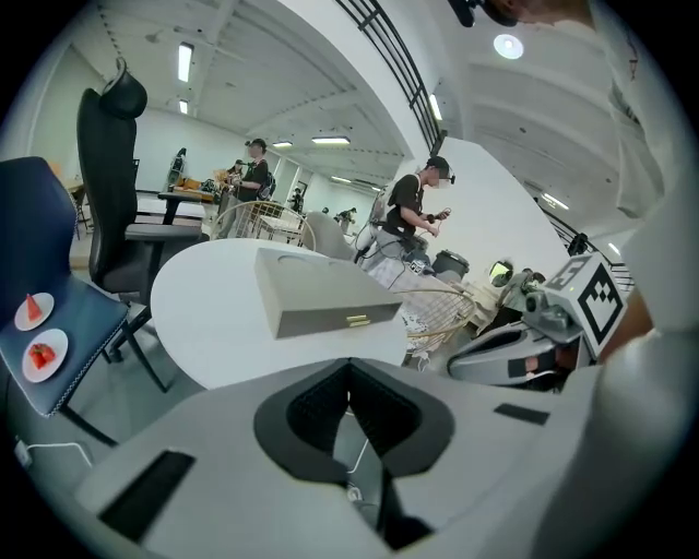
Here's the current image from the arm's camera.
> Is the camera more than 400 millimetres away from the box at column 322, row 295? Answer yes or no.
no
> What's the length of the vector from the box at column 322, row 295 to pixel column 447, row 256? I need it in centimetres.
around 279.7 centimetres
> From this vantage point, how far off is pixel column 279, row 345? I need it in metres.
around 0.174 metres
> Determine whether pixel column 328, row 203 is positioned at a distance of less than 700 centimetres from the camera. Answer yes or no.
yes
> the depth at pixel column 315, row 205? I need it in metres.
around 5.396 metres
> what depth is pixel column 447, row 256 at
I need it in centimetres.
around 245.1 centimetres
